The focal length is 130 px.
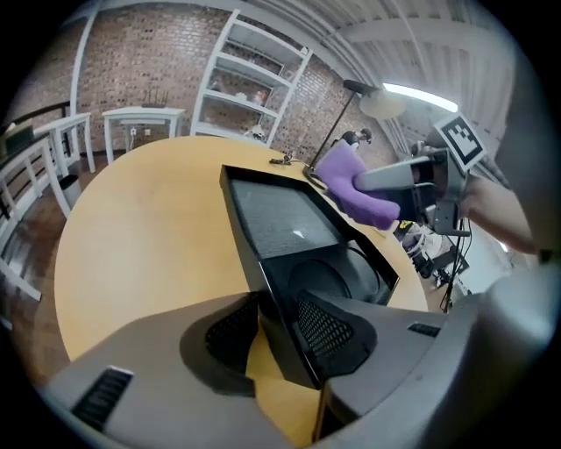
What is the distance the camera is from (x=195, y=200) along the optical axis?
0.182 meters

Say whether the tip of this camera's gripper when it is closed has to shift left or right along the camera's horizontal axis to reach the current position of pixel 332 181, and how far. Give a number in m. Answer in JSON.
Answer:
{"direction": "right", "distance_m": 0.064}

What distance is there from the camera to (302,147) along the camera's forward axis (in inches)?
97.26

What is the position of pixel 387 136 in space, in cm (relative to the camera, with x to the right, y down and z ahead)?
(324.4, -263.3, 296.9)

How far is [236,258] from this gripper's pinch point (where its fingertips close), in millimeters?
69

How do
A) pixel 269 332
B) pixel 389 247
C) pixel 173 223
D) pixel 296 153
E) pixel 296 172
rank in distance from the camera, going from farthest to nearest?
pixel 296 153 > pixel 296 172 > pixel 389 247 > pixel 173 223 > pixel 269 332

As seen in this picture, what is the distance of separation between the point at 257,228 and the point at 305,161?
293.7 centimetres

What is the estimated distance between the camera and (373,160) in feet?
11.491

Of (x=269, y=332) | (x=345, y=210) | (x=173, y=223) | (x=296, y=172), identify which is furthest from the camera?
(x=296, y=172)

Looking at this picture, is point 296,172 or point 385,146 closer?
point 296,172

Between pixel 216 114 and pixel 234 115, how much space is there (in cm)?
27.5

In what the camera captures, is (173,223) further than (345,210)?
No

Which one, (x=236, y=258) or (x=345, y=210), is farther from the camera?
(x=345, y=210)

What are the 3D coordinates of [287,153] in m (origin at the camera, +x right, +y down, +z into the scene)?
(0.145, -1.369, 2.432)

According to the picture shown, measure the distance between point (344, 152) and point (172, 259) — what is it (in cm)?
24.5

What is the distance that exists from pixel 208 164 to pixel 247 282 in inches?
11.55

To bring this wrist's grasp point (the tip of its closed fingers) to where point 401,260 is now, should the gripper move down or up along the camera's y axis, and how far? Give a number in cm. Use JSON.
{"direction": "down", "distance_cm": 8.2}

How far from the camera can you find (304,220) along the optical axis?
235 millimetres

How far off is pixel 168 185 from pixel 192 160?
134 mm

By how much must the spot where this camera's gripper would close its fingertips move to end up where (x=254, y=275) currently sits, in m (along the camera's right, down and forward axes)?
(-0.033, -0.002, 0.012)

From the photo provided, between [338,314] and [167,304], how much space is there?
132mm

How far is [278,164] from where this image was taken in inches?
19.58

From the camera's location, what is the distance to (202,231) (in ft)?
0.494

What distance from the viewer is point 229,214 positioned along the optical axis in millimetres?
182

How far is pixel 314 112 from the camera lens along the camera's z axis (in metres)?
2.012

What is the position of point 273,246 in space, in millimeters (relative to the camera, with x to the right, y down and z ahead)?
(-10, 31, 165)

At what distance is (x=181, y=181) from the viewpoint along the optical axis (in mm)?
202
